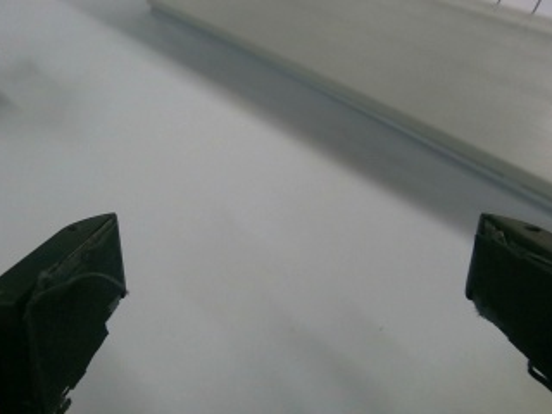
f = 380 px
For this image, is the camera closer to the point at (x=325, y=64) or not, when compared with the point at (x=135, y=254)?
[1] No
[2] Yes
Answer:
[1]
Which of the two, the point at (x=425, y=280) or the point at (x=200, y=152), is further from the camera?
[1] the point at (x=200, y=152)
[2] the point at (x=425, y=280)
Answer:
[1]
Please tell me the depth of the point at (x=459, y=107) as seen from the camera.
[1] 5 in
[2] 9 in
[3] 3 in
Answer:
[2]
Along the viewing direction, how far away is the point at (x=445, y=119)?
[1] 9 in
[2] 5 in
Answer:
[1]
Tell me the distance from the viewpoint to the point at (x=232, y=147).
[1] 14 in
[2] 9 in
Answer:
[2]
